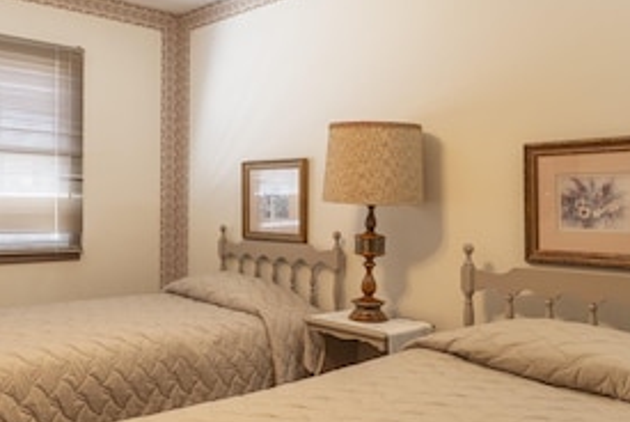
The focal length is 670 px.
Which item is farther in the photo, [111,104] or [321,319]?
[111,104]

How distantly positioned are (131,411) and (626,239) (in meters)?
1.82

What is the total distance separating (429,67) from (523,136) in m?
0.54

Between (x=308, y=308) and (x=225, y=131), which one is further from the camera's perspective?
(x=225, y=131)

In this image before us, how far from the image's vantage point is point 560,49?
2584mm

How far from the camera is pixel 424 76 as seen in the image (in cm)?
300

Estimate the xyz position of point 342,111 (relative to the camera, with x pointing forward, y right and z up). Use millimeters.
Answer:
(3346, 121, 496)

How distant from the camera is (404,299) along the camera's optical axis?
3.10m

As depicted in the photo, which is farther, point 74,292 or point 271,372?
point 74,292

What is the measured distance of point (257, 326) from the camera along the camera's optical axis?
2874 mm

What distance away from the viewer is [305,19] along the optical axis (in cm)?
352

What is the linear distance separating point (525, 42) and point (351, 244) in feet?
4.01

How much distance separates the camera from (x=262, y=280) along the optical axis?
11.2ft

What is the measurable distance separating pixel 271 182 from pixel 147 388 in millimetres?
1577

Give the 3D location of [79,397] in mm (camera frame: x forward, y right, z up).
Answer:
(2191, -802, -629)

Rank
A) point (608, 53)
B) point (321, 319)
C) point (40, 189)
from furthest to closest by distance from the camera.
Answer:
1. point (40, 189)
2. point (321, 319)
3. point (608, 53)

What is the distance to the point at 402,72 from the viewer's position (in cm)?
309

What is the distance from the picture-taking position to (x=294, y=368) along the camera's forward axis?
2.93m

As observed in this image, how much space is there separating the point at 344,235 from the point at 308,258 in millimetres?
265

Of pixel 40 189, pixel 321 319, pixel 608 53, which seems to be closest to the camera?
pixel 608 53

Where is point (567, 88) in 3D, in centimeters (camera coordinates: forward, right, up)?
(257, 92, 45)

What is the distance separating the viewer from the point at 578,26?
8.32 ft

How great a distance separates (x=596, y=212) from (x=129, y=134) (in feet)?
8.91
